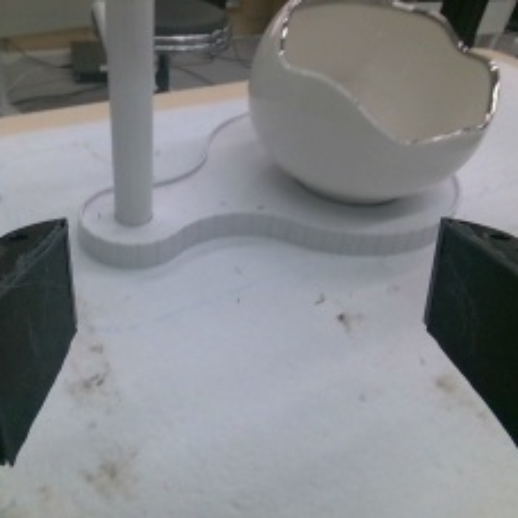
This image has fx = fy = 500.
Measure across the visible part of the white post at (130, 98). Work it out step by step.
True size ≈ 1.9 cm
Edges: (110, 99), (151, 98)
Size in pixels = √((151 − 110)² + (99 − 98)²) = 41 px
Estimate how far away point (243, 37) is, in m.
2.78
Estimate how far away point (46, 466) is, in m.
0.17
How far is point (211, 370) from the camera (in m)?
0.21
